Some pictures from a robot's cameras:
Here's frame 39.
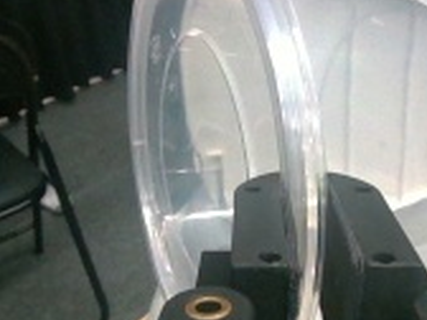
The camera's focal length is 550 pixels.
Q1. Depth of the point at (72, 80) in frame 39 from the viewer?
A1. 242 cm

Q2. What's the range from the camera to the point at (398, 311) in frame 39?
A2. 8 cm

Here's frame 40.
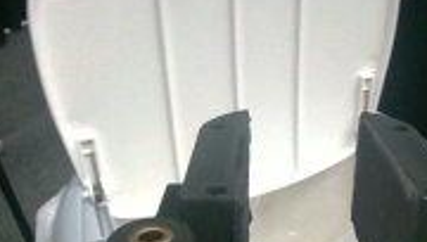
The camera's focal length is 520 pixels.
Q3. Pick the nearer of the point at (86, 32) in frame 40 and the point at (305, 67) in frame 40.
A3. the point at (86, 32) in frame 40

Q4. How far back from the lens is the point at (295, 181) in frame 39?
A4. 10 cm

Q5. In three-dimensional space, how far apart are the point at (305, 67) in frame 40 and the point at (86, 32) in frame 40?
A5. 10 cm

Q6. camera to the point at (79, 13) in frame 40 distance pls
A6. 20 cm

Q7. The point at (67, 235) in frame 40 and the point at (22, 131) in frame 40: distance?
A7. 163 cm

